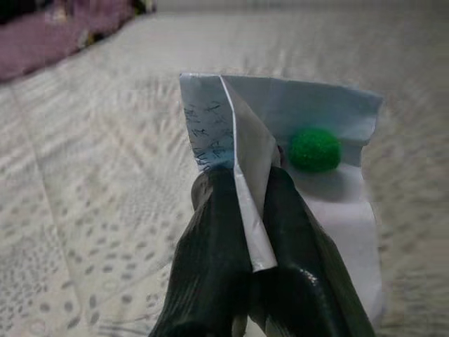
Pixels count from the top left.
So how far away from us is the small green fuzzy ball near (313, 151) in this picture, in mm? 109mm
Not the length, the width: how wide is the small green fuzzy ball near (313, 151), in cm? 2.0cm
